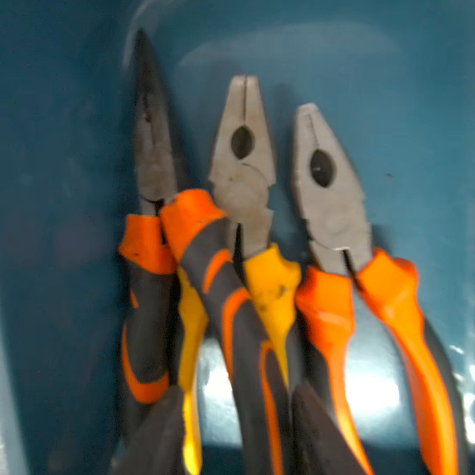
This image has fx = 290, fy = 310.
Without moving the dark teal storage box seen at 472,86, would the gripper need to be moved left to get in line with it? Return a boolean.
False
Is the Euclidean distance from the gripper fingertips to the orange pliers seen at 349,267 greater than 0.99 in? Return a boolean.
True
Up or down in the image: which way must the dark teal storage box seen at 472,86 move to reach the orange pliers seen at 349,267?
Down.
